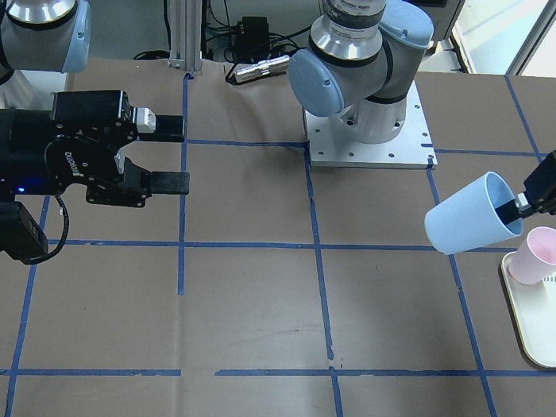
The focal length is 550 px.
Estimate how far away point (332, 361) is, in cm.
87.4
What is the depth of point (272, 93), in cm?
116.3
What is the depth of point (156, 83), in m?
1.166
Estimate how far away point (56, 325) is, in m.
0.889
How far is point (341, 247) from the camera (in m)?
0.985
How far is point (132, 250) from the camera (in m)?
0.957
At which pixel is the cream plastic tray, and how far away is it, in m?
(554, 320), 0.927 m
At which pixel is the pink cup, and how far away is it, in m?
(544, 250), 0.943 m
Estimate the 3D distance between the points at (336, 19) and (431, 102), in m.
0.446
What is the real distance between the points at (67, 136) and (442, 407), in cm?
67.4
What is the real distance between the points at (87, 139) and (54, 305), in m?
0.486
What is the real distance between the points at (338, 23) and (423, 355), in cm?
53.0
